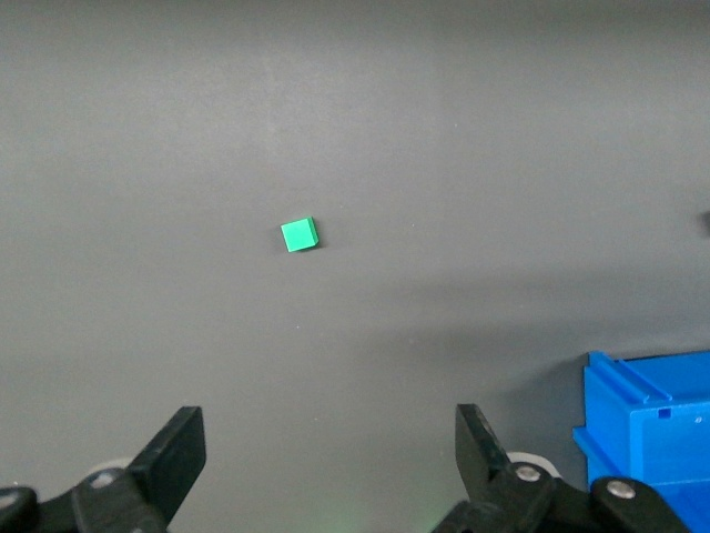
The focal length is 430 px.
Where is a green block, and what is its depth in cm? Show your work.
Position in the image: (300, 232)
Edges: (284, 239), (315, 230)
Span in the image = sqrt((315 - 284)**2 + (239 - 230)**2) = 32 px
True span ~ 4.3 cm
Distance from the camera = focal length * true span / span in the image = 430 * 4.3 / 32 = 57.8 cm
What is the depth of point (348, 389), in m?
0.618
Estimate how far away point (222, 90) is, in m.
0.547
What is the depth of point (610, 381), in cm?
52.1
